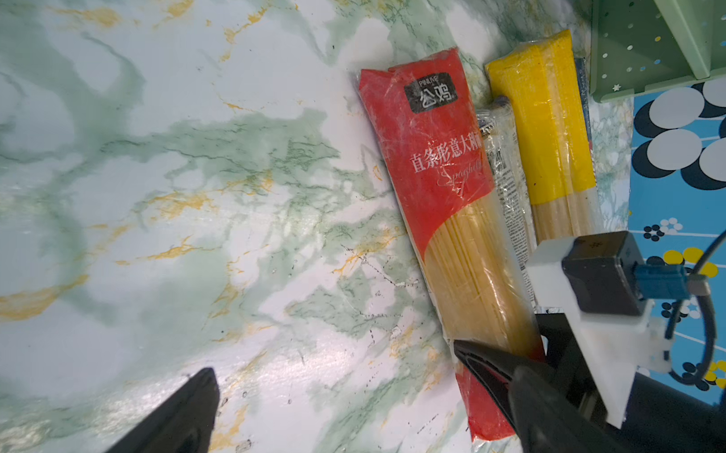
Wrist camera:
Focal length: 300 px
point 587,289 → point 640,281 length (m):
0.023
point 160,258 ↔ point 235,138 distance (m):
0.069
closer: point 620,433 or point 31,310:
point 31,310
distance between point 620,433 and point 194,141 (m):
0.273
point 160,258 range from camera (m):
0.148
